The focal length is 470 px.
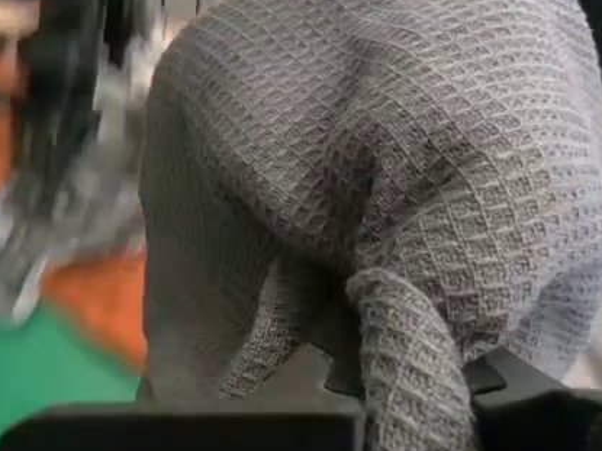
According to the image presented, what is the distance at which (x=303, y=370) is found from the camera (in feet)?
0.214

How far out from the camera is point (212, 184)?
116mm

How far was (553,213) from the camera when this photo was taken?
8.2cm

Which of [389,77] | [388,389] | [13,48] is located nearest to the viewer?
[388,389]

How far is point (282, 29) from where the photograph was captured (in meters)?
0.109

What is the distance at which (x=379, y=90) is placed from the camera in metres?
0.090

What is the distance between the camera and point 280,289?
10.2 centimetres

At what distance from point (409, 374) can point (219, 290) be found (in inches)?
2.66

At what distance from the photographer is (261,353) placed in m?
0.098

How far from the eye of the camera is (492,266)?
0.253ft

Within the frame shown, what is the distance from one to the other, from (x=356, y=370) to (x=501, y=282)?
3.0 centimetres

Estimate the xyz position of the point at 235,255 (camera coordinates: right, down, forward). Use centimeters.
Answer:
(-1.6, 0.8, 11.8)

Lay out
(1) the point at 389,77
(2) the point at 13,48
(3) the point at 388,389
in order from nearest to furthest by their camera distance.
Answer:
1. (3) the point at 388,389
2. (1) the point at 389,77
3. (2) the point at 13,48

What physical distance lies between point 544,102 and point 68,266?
0.481m

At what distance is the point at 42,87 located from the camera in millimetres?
439

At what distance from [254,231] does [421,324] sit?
0.170 ft

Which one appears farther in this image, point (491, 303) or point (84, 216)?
point (84, 216)

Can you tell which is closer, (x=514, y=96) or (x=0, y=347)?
(x=514, y=96)

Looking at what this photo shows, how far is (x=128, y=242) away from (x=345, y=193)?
17.39 inches

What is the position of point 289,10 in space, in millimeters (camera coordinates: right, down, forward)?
(-3, -50, 109)

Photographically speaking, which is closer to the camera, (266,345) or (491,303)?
(491,303)

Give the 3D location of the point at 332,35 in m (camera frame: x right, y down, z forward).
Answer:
(0.007, -0.043, 0.105)

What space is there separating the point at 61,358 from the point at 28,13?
0.311m
